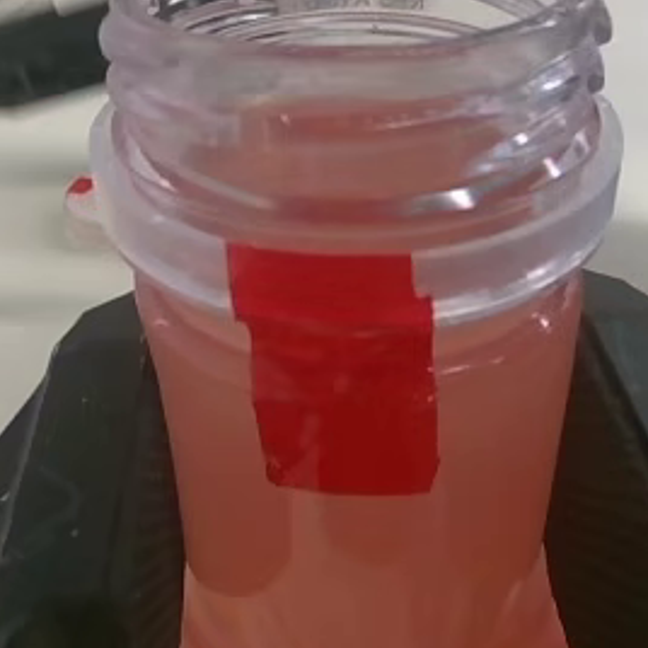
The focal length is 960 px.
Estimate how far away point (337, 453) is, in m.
0.062
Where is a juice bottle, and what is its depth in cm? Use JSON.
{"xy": [269, 199], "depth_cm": 5.7}
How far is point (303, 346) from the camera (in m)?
0.059
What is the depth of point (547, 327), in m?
0.064
